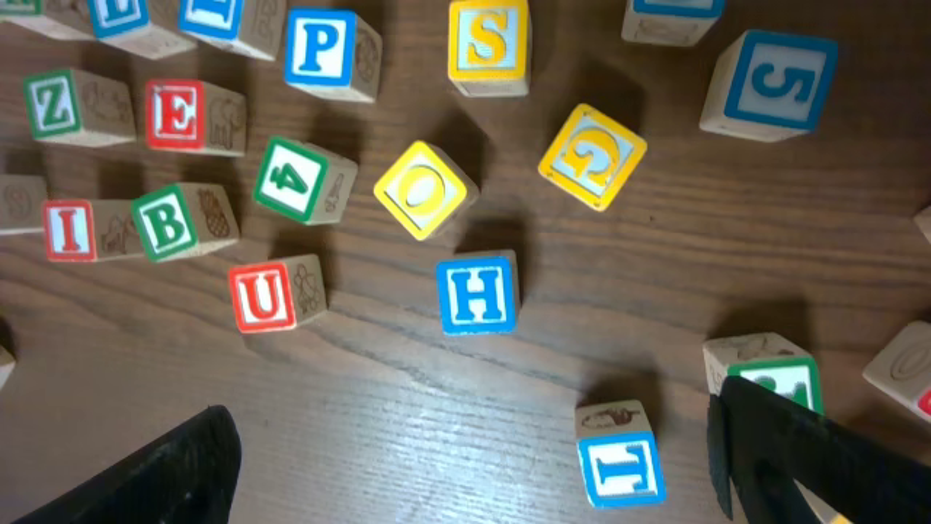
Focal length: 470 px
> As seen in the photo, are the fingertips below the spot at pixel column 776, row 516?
Nope.
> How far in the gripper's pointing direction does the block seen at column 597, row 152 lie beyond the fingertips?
10.4 centimeters.
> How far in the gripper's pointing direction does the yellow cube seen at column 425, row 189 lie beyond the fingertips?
11.2 centimeters.
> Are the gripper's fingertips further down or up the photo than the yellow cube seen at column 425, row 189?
Down.
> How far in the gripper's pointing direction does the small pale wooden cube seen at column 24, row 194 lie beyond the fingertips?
17.1 centimeters.
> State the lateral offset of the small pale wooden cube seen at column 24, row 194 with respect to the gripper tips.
Left 23.8 centimeters.
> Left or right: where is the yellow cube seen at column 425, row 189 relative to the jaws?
Left.
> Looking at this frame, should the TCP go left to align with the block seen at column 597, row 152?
Nope.
